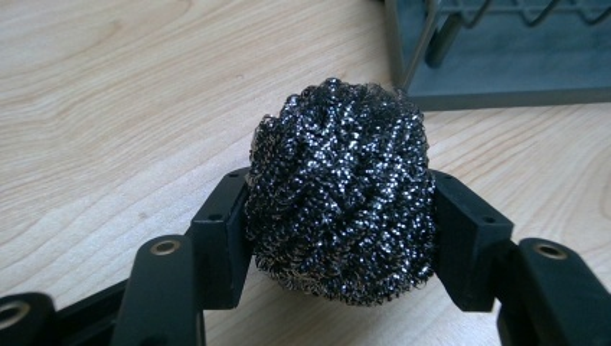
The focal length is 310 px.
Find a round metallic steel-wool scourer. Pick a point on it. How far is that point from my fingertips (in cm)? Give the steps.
Where the fingertips would meet: at (334, 191), depth ≈ 11.2 cm
Round metallic steel-wool scourer: at (340, 232), depth ≈ 7.1 cm
Forward = object depth - fingertip depth = 7.1 - 11.2 = -4.1 cm
Right of the fingertips ≈ -0.2 cm
Down from the fingertips ≈ 0.7 cm
Distance = √(forward² + right² + down²) = √((-4.1)² + (-0.2)² + 0.7²) = 4.2 cm
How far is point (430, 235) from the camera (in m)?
0.079
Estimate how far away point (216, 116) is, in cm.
15.5
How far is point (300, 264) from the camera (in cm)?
7.4
